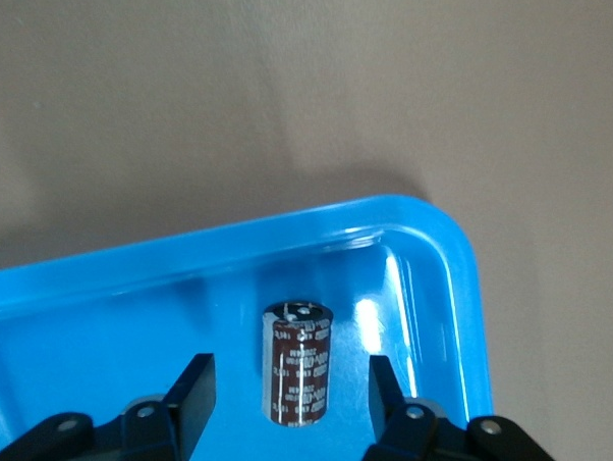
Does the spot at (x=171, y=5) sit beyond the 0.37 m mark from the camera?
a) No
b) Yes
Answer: a
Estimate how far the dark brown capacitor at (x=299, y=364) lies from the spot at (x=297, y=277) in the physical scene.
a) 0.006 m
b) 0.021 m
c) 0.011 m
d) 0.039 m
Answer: d
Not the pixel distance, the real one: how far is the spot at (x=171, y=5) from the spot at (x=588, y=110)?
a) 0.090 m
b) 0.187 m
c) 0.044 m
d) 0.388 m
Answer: b
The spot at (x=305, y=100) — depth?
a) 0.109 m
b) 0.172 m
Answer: b
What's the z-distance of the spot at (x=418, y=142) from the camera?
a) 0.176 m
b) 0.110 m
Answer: a
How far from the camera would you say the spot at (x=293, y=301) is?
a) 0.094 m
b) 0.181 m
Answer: b
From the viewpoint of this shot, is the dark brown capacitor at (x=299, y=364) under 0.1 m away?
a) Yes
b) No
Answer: b
